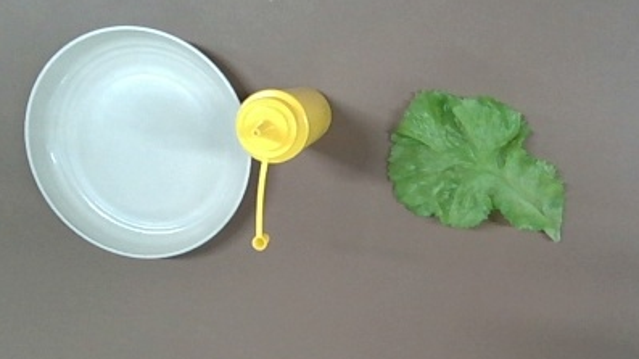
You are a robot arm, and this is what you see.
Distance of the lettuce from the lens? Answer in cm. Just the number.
52.8

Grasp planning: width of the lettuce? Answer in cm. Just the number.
14.9

